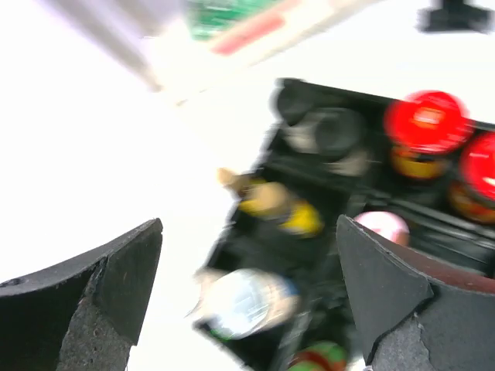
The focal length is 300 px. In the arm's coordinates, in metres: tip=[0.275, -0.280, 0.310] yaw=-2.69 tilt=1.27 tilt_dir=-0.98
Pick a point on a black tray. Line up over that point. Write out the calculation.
Black tray: pixel (251, 243)
Where the gripper would land: (331, 267)
Gap right in the picture: about -0.096 m
Gap up in the picture: about 0.033 m
Picture right, in the arm's axes = (cos(yaw), sin(yaw)) = (cos(-2.69), sin(-2.69)) = (-0.900, -0.436)
Picture up, in the arm's axes = (-sin(yaw), cos(yaw)) = (0.436, -0.900)
Move = gap right * picture right + gap up * picture up = -0.096 * (-0.900, -0.436) + 0.033 * (0.436, -0.900) = (0.101, 0.012) m
New position = tip + move = (0.275, -0.280) + (0.101, 0.012) = (0.376, -0.268) m
Length of the move = sqrt(0.101^2 + 0.012^2) = 0.102 m
Lined up already (within 0.02 m)? 0.102 >= 0.02, so no
